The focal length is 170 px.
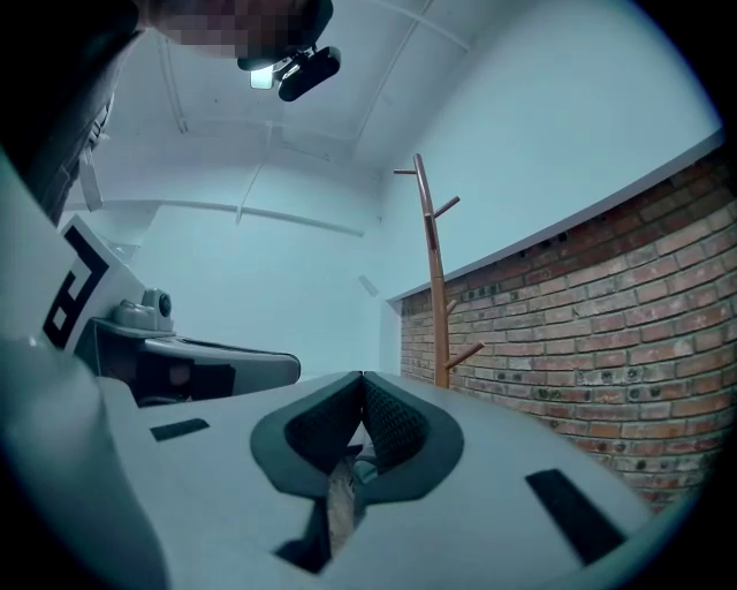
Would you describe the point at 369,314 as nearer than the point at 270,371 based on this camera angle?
No

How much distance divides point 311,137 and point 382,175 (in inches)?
39.81

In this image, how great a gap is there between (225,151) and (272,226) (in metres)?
1.32

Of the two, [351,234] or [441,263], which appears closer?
[441,263]

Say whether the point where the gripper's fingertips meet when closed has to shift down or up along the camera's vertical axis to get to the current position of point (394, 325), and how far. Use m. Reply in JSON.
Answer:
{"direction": "down", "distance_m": 0.266}

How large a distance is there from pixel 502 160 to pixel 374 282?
4.399ft

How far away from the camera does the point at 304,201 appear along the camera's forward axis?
5.305 feet

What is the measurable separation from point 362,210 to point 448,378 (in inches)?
72.99

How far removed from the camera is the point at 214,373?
70 millimetres

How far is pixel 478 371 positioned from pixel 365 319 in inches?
40.63

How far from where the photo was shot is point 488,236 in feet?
2.17

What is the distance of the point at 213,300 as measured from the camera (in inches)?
46.11

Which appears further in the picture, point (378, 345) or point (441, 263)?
point (378, 345)

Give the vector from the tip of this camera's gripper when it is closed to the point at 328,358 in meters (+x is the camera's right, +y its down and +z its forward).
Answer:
(-0.292, 0.525, 1.278)

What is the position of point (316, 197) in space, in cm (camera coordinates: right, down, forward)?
(-50.7, -96.7, 167.0)

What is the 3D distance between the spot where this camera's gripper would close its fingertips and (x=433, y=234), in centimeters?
38.4

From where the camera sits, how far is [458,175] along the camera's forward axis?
83.5 cm

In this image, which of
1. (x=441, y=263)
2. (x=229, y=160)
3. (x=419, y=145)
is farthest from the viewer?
(x=229, y=160)

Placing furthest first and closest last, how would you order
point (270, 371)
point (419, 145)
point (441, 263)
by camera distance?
point (419, 145) → point (441, 263) → point (270, 371)

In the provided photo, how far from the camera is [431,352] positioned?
1108 mm

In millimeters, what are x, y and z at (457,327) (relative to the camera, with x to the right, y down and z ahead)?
(542, 221, 931)

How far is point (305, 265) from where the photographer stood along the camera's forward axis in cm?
150.5

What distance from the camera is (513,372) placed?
575 mm

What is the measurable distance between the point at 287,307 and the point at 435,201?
1.37 meters

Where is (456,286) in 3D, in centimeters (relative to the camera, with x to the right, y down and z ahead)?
(55.7, -2.1, 98.1)

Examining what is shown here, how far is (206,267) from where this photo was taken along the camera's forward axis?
1196 mm

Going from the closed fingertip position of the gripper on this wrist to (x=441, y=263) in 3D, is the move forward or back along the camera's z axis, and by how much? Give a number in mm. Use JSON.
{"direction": "forward", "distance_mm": 303}
